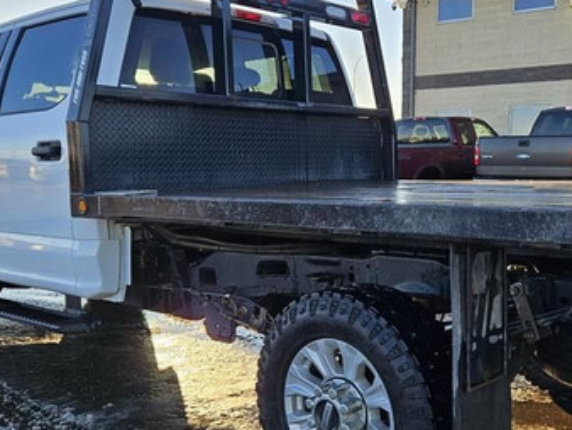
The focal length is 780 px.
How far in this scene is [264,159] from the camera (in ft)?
16.1

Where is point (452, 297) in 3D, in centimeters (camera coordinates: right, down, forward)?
(59, 29, 272)

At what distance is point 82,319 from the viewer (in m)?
4.45

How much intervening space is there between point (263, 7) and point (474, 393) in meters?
3.00

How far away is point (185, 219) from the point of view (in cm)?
340

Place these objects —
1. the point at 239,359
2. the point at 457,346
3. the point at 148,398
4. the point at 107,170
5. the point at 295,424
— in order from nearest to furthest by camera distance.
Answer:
the point at 457,346 → the point at 295,424 → the point at 107,170 → the point at 148,398 → the point at 239,359

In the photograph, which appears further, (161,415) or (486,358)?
(161,415)

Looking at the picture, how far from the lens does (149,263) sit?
14.0 feet

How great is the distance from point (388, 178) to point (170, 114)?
6.38ft

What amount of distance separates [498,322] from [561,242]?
2.17 ft

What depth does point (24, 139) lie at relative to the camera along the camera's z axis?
4.62 m

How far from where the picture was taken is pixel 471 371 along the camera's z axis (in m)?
2.72

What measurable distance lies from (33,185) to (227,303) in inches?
53.4

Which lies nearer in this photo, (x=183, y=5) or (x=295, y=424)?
(x=295, y=424)

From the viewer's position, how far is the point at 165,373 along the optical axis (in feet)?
18.0

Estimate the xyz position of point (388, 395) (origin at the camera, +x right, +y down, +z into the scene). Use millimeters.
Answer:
(388, 683, 2914)

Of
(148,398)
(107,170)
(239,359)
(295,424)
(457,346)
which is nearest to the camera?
(457,346)

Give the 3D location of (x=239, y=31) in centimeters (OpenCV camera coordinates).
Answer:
(-29, -117, 507)

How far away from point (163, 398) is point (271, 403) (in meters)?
1.72

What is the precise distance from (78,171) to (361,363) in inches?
73.6

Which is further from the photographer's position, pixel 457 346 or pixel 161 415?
pixel 161 415

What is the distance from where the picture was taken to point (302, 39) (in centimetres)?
539

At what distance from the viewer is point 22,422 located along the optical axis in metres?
4.54
